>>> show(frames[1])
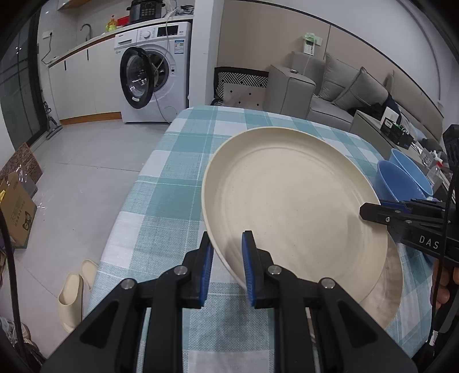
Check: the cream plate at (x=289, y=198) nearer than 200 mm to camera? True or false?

true

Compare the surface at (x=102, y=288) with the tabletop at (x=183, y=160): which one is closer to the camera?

The surface at (x=102, y=288) is in front.

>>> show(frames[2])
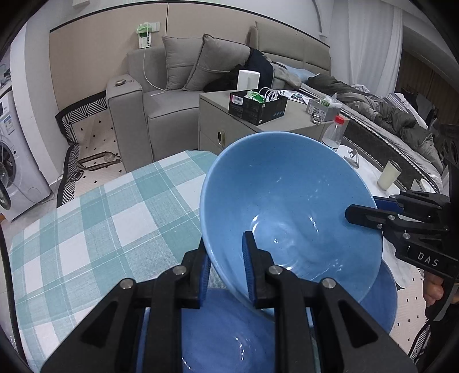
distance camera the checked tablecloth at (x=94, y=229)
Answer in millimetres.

The checked tablecloth at (x=94, y=229) sits about 267 mm away.

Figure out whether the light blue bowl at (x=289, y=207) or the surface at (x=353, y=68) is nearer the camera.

Should be the light blue bowl at (x=289, y=207).

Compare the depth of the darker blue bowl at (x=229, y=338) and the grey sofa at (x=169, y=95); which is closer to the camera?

The nearer one is the darker blue bowl.

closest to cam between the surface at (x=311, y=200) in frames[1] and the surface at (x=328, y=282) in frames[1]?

Going with the surface at (x=328, y=282) in frames[1].

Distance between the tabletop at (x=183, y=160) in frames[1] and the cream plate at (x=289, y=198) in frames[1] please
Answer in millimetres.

It comes to 200 mm.

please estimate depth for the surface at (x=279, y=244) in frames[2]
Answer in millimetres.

178 mm, roughly.

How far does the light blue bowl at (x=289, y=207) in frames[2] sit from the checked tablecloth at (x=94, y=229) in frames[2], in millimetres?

Looks like 345 mm.

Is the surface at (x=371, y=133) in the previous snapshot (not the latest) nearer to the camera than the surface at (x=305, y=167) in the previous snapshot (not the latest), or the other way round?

The surface at (x=305, y=167) in the previous snapshot (not the latest) is closer to the camera.

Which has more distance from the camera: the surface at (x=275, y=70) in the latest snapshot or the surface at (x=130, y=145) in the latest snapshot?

It would be the surface at (x=275, y=70) in the latest snapshot.

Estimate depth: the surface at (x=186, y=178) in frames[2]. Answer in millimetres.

386 mm.

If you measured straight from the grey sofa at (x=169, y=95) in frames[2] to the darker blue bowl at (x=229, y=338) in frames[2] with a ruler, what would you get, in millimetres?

Best guess: 1295 mm.

